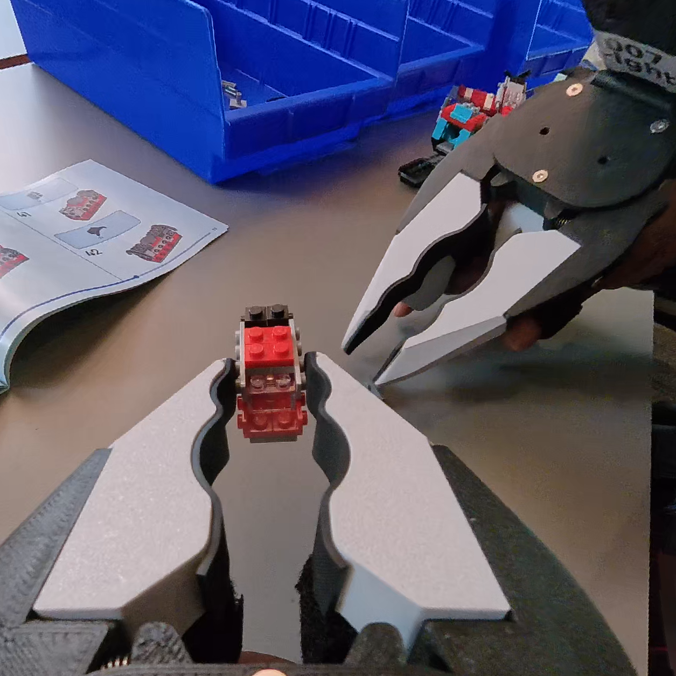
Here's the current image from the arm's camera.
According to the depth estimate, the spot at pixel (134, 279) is 24.0 centimetres from the camera.
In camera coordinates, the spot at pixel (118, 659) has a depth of 5.3 centimetres.
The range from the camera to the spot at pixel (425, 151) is 48.7 centimetres.
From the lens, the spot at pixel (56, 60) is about 38.9 centimetres away.
